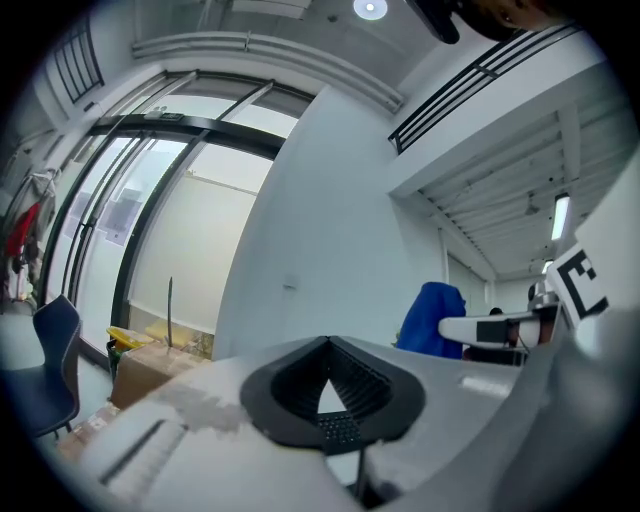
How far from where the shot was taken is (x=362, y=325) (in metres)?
1.04

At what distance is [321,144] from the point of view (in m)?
1.25

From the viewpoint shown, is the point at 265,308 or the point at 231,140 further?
the point at 231,140

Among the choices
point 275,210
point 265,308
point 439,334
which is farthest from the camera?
point 275,210

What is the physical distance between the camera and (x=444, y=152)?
2.867 feet

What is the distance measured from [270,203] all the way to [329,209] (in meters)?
0.44

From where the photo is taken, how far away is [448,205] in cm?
161.4

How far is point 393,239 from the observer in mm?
1354

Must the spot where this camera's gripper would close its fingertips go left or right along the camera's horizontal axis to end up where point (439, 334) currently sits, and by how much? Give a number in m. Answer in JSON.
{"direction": "right", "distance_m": 0.120}

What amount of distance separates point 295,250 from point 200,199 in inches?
40.39

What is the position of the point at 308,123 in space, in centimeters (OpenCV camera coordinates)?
(-17.2, -143.1, 126.5)

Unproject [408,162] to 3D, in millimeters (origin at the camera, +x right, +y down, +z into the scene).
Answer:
(839, -970, 1245)

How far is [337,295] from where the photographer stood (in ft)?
3.33

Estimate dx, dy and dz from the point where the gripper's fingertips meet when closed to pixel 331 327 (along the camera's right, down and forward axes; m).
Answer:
(0.036, 0.403, 0.836)

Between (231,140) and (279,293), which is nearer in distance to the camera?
(279,293)

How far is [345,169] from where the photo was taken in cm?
129.7

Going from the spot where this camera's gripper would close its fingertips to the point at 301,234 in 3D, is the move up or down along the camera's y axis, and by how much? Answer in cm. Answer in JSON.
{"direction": "up", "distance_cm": 21.8}

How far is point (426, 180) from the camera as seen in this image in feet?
3.89

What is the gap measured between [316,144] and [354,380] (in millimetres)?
1644

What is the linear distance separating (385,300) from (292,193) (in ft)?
3.65

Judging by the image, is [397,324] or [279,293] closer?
[279,293]

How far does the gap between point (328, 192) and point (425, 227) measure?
135.4 cm

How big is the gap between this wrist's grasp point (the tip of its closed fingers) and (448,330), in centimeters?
12.8

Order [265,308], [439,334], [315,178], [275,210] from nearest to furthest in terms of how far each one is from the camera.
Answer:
[439,334], [265,308], [275,210], [315,178]

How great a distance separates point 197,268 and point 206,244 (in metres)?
0.20

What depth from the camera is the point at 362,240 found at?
3.933ft

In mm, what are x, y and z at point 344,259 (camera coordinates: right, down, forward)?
(145, 5, 1095)
